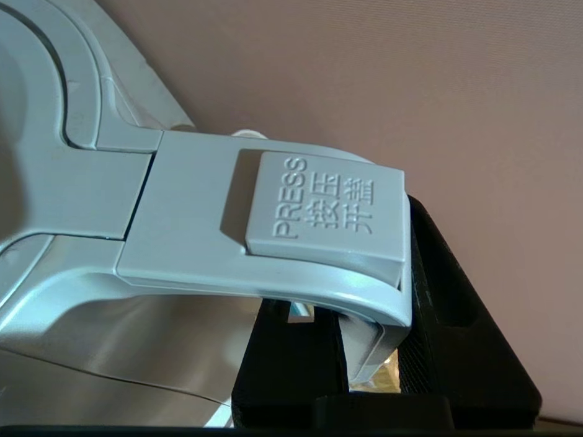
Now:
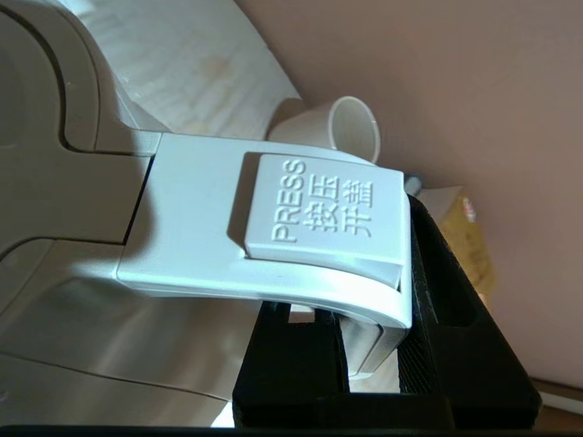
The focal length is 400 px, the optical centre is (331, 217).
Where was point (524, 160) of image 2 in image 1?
[446, 199]
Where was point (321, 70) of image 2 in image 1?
[216, 93]
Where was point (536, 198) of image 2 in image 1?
[459, 237]
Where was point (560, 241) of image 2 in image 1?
[483, 280]
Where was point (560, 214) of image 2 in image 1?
[483, 254]
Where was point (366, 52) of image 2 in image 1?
[268, 76]
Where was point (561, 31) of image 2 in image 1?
[486, 66]
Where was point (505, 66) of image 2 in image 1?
[425, 101]
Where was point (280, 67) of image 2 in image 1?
[165, 88]
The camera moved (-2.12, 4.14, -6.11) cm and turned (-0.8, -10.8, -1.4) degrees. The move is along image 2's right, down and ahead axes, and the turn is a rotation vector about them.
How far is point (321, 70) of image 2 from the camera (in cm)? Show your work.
Match in image 1: (216, 93)
Lens distortion: small
Corrected for the turn = (216, 93) rotated by (0.8, 10.8, 1.4) degrees = (297, 89)
Shift in x = 297 - 321 = -24 px
Pixels from centre = 297 - 331 = -34 px
Depth = (focal length * move right - pixels from centre * move ahead) / shift = (400 * (-2.12) - (-34) * (-6.11)) / (-24) = (-848 - 207.74) / (-24) = -1055.74 / (-24) = 44.0 cm
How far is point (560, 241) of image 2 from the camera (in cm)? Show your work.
Match in image 1: (483, 280)
Lens distortion: small
Corrected for the turn = (483, 280) rotated by (0.8, 10.8, 1.4) degrees = (575, 285)
Shift in y = 285 - 241 = 44 px
Pixels from centre = 285 - 217 = 68 px
Depth = (focal length * move down - pixels from centre * move ahead) / shift = (400 * 4.14 - 68 * (-6.11)) / 44 = (1656 - (-415.48)) / 44 = 2071.48 / 44 = 47.1 cm
